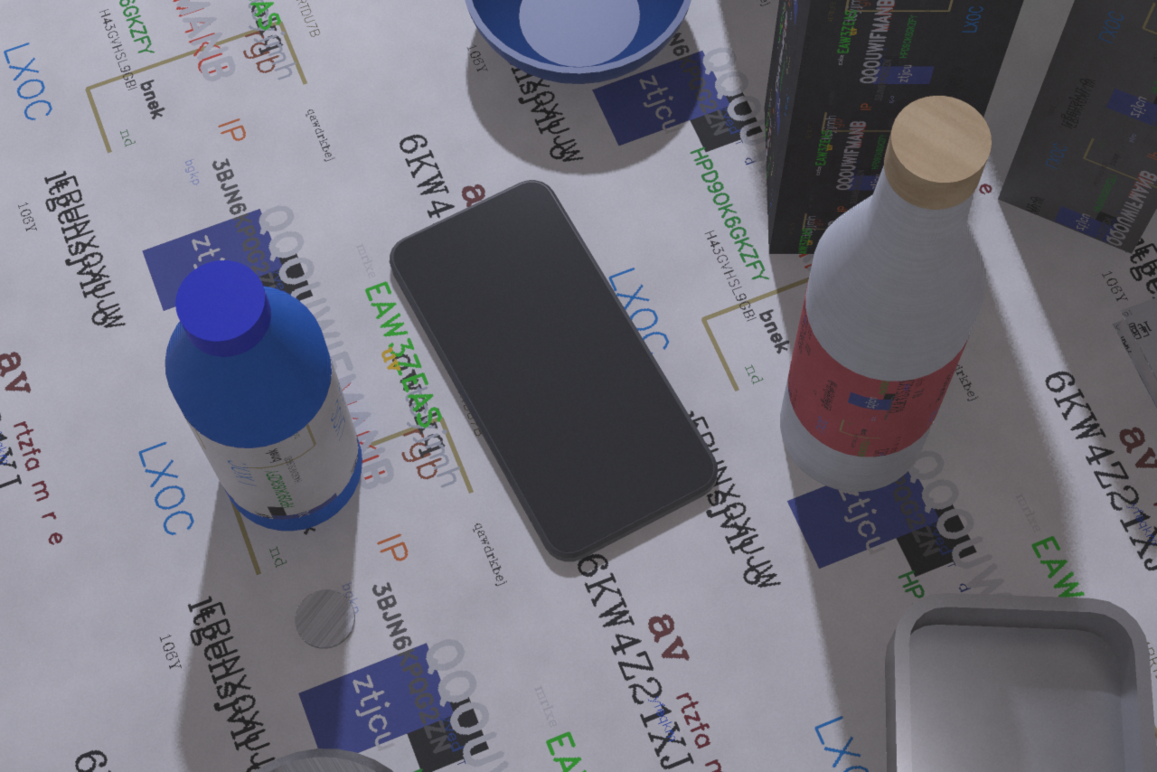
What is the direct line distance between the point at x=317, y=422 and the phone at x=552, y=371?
12.7 cm
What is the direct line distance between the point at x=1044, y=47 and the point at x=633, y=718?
35.5 cm
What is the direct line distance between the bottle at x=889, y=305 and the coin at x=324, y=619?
26.6 cm
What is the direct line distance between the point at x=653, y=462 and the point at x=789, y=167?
13.0 cm
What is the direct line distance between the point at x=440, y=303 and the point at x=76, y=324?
15.5 cm
